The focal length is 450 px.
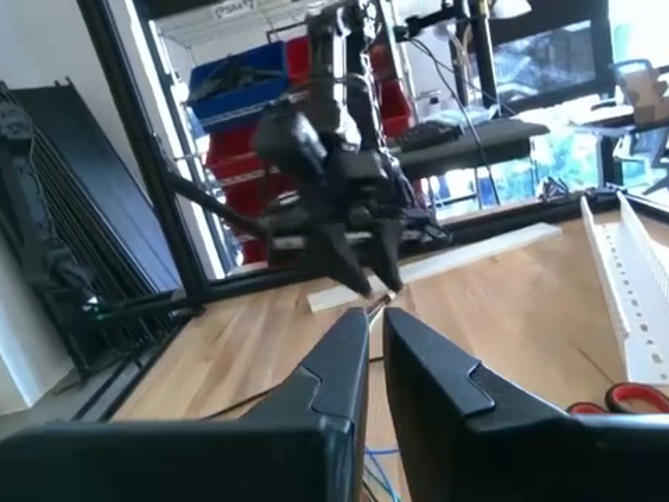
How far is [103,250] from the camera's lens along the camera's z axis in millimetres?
2714

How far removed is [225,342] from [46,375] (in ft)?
8.080

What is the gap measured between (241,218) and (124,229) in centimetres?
235.4

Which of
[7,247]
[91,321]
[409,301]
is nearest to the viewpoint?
[409,301]

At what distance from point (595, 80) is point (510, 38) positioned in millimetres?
549

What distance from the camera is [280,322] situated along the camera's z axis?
63.7cm

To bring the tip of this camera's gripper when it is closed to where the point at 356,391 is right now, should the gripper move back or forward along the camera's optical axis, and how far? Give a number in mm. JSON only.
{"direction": "back", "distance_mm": 43}

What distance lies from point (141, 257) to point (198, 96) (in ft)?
3.633

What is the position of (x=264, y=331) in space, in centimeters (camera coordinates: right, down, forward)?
(-9.7, 11.0, 62.5)

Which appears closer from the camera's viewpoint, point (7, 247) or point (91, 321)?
point (91, 321)

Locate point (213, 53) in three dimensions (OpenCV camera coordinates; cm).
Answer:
(-63.6, -104.2, 238.8)

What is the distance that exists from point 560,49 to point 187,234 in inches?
105.68

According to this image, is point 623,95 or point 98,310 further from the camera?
point 623,95

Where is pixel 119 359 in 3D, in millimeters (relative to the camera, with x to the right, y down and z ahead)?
(-1281, 643, 2685)

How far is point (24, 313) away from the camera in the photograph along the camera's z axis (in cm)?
250.9

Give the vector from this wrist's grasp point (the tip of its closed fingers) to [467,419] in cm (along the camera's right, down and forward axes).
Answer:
(0.6, 0.3, -5.0)

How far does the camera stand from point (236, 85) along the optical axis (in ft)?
7.298

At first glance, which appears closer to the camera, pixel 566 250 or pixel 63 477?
pixel 63 477

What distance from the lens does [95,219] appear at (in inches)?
104.39

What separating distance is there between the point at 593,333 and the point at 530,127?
0.836 metres

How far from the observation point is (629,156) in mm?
2439

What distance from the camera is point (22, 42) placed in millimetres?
2667

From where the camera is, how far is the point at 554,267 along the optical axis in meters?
0.574

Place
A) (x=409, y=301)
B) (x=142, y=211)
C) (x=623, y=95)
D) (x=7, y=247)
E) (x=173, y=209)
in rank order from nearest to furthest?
1. (x=409, y=301)
2. (x=173, y=209)
3. (x=623, y=95)
4. (x=7, y=247)
5. (x=142, y=211)

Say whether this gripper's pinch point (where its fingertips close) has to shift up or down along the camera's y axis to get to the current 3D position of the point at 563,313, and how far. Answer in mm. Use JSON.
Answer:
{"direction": "down", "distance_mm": 46}

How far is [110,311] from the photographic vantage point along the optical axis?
2.704 ft

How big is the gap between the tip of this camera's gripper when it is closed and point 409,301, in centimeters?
49.2
